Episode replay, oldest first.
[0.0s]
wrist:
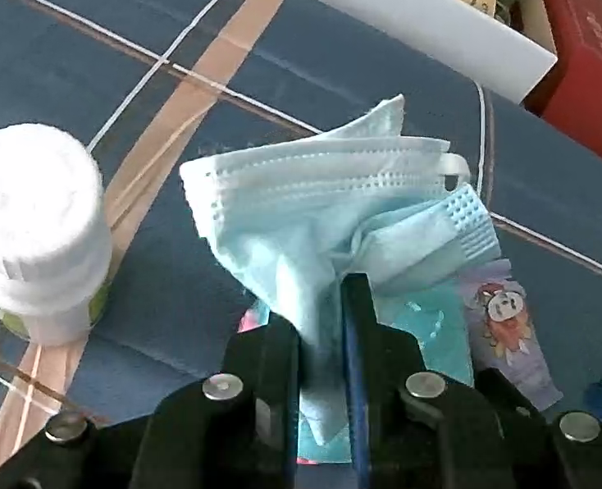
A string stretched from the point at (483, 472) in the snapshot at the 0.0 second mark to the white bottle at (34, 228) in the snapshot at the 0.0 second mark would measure thirteen centimetres.
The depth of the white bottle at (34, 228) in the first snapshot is fourteen centimetres.
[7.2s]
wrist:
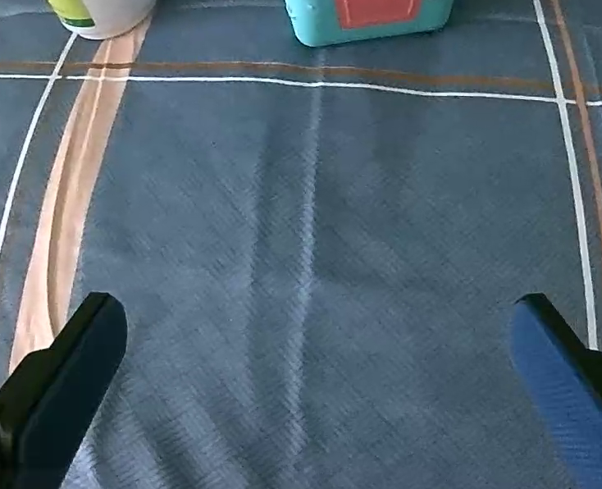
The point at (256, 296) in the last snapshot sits seventeen centimetres from the camera.
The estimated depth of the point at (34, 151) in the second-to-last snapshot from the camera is fourteen centimetres.
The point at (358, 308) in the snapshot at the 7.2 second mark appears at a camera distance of seventeen centimetres.
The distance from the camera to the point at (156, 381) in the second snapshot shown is seventeen centimetres.
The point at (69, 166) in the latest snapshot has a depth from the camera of twenty centimetres.
